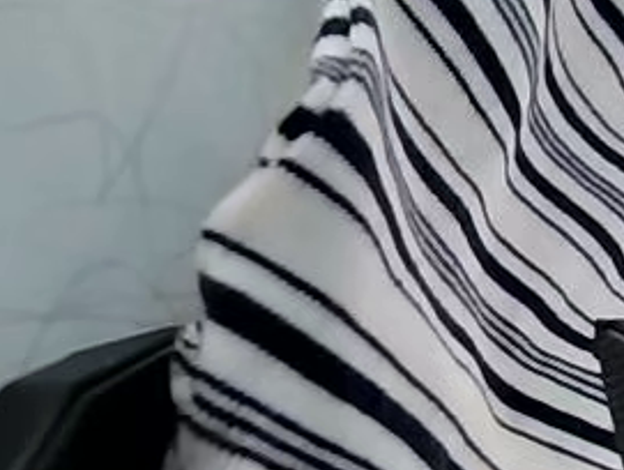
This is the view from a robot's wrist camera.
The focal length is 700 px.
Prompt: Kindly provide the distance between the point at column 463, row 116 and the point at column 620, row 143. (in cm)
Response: approximately 5.0 centimetres

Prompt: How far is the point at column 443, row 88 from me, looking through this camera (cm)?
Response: approximately 10.4 centimetres

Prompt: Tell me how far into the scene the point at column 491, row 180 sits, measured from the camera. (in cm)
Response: approximately 11.3 centimetres

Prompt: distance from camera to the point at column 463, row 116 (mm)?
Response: approximately 106 millimetres

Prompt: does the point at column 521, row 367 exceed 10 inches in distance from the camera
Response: no

